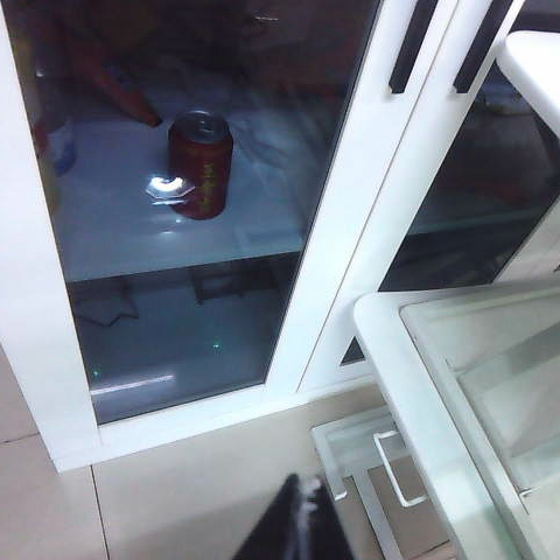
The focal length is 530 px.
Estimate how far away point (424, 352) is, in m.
0.709
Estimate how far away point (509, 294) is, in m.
0.802
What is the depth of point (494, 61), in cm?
48.0
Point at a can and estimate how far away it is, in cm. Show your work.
Position in the image: (201, 165)
Endpoints: (169, 164), (230, 164)
Apparent span = 230 - 169 = 61 px
Physical span: about 6.4 cm
Distance from the camera = focal length * physical span / apparent span = 530 * 6.4 / 61 = 55.6 cm
